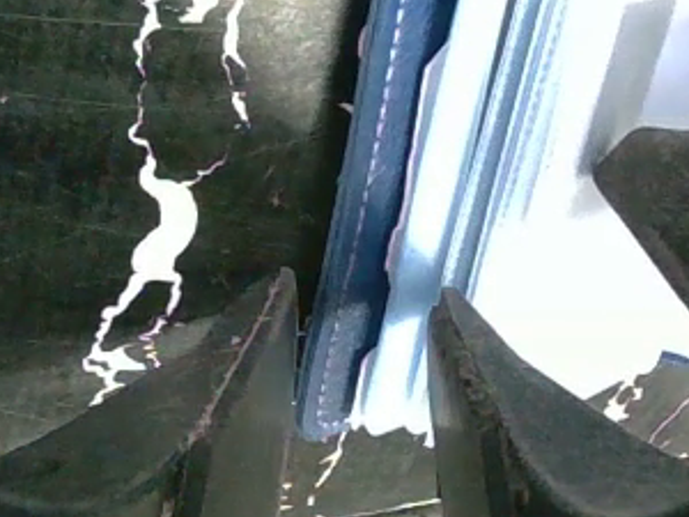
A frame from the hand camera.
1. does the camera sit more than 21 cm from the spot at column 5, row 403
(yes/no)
no
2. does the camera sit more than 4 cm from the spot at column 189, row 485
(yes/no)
yes
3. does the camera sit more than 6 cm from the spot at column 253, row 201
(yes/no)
yes
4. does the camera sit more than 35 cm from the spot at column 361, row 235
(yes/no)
no
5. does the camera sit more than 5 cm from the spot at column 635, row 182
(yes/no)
yes
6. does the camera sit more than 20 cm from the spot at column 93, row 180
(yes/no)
no
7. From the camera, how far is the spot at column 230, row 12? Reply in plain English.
Maybe 11.9 cm.
